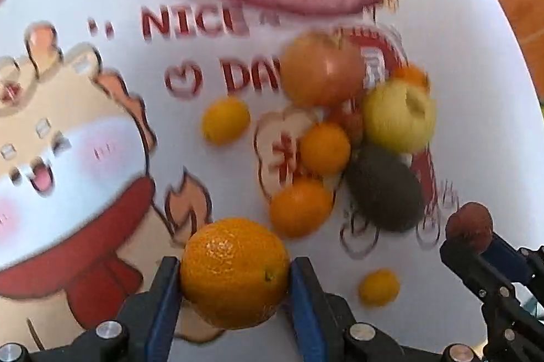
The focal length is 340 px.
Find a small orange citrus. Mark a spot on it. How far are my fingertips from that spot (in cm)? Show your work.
Where the fingertips would meet: at (229, 271), depth ≈ 13.1 cm
Small orange citrus: at (233, 264), depth ≈ 10.6 cm
Forward = object depth - fingertip depth = 10.6 - 13.1 = -2.5 cm
Right of the fingertips ≈ 0.1 cm
Down from the fingertips ≈ -0.9 cm
Distance = √(forward² + right² + down²) = √((-2.5)² + 0.1² + (-0.9)²) = 2.7 cm
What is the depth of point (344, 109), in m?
0.264
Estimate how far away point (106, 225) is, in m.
0.223
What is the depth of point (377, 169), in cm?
24.4
